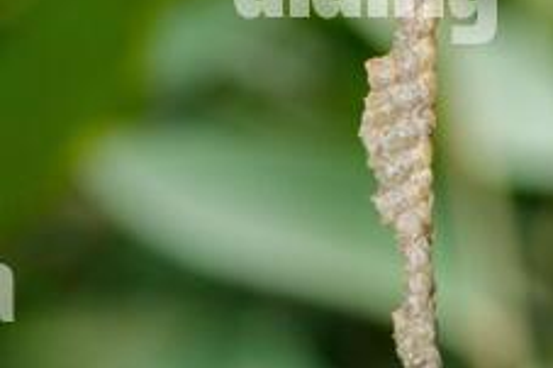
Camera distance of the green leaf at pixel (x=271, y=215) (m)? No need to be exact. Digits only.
0.71

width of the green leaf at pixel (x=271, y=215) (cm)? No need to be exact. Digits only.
3

